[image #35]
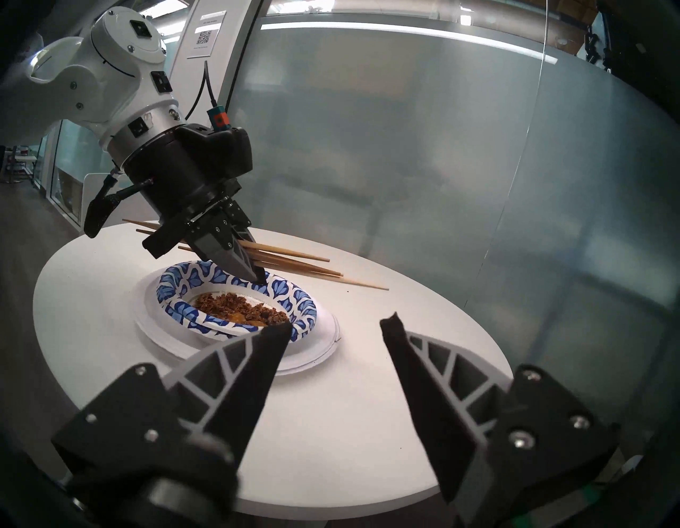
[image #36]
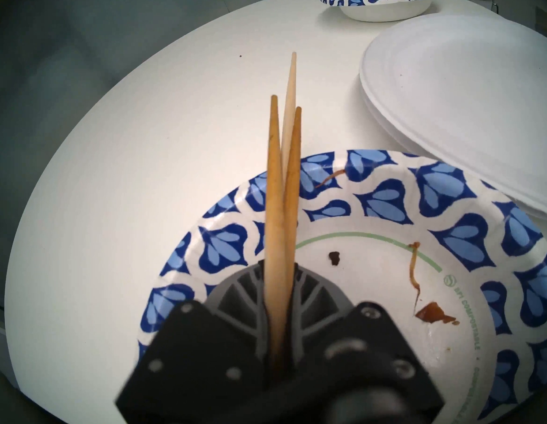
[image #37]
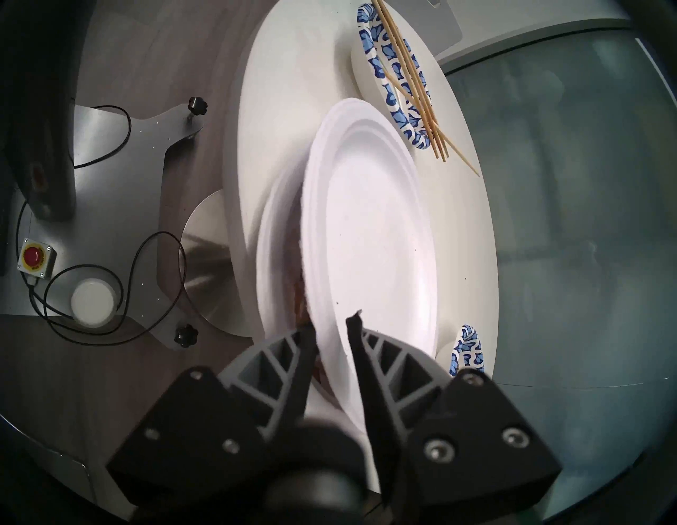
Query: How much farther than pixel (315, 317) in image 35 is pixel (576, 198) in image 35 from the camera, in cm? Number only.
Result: 44.0
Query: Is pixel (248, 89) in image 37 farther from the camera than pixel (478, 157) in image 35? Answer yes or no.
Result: no
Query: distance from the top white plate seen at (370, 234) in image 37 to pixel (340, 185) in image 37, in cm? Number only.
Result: 5.4
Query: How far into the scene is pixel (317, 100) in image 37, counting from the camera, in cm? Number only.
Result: 22.3
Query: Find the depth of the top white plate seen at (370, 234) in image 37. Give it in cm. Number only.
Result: 22.8
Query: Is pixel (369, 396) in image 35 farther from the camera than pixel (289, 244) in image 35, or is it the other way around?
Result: pixel (289, 244) in image 35
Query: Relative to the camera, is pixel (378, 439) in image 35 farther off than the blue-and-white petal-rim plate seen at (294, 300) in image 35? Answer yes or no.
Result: no
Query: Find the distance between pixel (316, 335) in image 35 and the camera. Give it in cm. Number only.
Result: 31.8
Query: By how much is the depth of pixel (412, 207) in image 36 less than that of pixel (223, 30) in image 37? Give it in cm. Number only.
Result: 87.9
